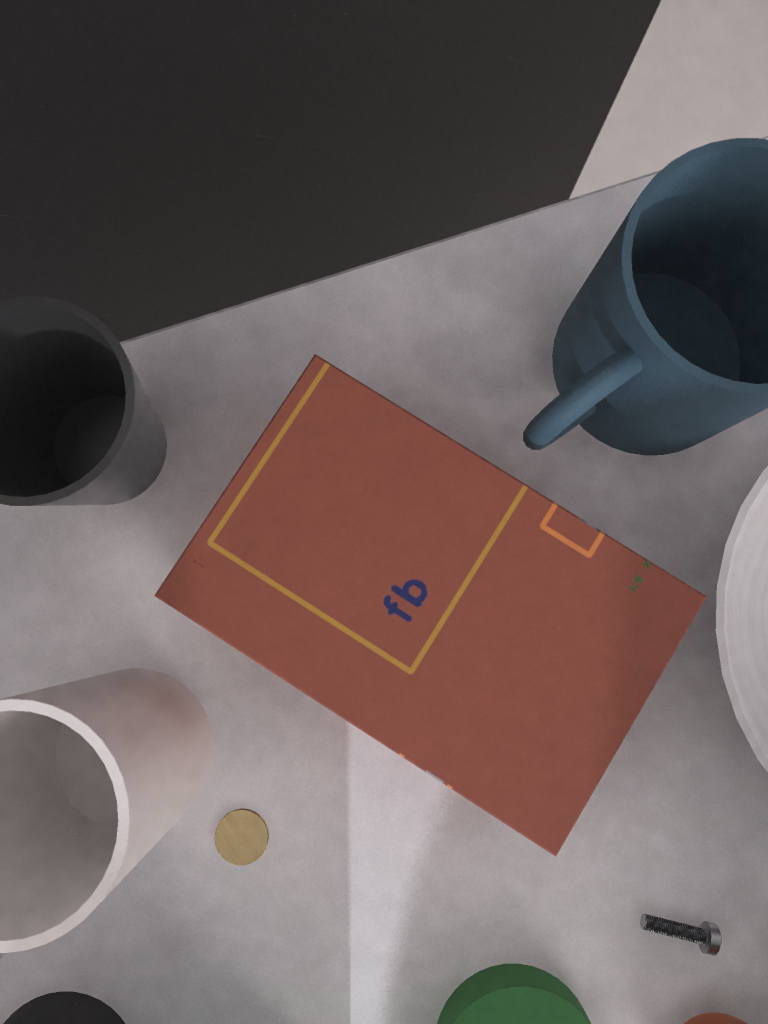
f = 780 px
the camera and the bolt at column 686, row 932 more than 0.56 metres apart?
(a) No
(b) Yes
Answer:
(a) No
Ranking the box at column 433, row 602 and the cup at column 71, row 410 by distance from the camera, which comes out farther?
(a) the cup
(b) the box
Answer:
(a) the cup
Does the mug at column 685, row 301 lie farther from the camera than the spot at pixel column 577, row 761?
(a) No
(b) Yes
Answer:
(b) Yes
The cup at column 71, row 410 and the box at column 433, row 602: distance?
(a) 0.082 metres
(b) 0.038 metres
(c) 0.179 metres
(d) 0.017 metres
Answer:
(c) 0.179 metres
What's the as-the-crow-flies distance from the bolt at column 686, row 932 to the spot at pixel column 190, row 518?
(a) 0.257 metres
(b) 0.158 metres
Answer:
(a) 0.257 metres
depth from camera for the spot at pixel column 292, row 466
(a) 0.447 metres
(b) 0.269 metres
Answer:
(b) 0.269 metres
The spot at pixel column 219, row 947 and the spot at pixel column 610, row 265: which one is nearer to the camera?
(a) the spot at pixel column 219, row 947
(b) the spot at pixel column 610, row 265
Answer:
(b) the spot at pixel column 610, row 265
